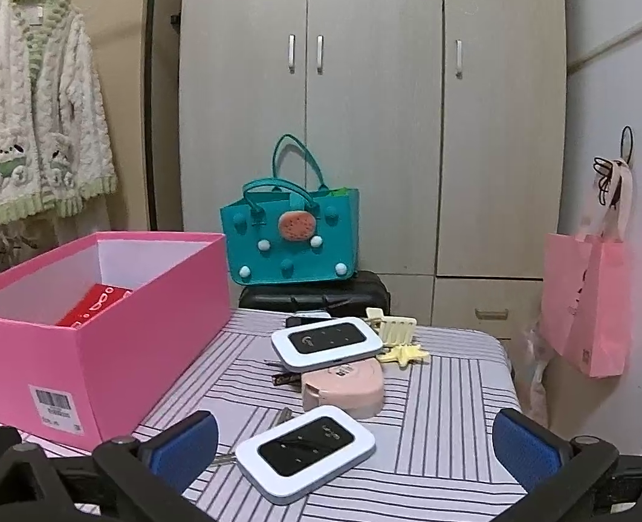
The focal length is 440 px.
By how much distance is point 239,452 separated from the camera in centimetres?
28.8

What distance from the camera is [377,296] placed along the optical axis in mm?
1033

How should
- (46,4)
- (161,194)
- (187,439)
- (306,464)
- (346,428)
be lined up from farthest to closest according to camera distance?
(161,194)
(46,4)
(346,428)
(306,464)
(187,439)

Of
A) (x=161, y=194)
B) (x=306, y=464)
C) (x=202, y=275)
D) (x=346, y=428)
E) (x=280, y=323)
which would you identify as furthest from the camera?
(x=161, y=194)

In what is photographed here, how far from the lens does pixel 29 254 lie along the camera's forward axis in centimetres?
137.6

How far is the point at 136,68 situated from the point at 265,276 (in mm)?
793

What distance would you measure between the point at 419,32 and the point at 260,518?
1129mm

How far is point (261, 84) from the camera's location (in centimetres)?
111.4

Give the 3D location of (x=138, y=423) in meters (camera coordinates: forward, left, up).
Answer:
(0.340, 0.156, -0.132)

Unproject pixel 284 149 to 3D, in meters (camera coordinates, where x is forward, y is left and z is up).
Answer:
(1.153, 0.097, 0.291)

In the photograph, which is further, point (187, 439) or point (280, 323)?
point (280, 323)

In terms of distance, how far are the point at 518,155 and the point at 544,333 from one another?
476mm

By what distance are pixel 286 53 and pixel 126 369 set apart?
0.99 metres

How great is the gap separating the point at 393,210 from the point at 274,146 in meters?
0.35

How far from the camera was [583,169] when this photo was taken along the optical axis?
1.01m

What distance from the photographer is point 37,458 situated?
73 mm

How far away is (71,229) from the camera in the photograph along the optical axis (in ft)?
4.11

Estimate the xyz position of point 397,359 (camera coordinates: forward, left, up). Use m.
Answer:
(0.450, -0.078, -0.101)

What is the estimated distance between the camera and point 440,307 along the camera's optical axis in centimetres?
123.0

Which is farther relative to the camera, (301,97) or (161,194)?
(161,194)

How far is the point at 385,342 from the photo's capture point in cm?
46.8

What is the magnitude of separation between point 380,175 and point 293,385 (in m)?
0.83

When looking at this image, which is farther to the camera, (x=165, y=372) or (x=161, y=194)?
(x=161, y=194)
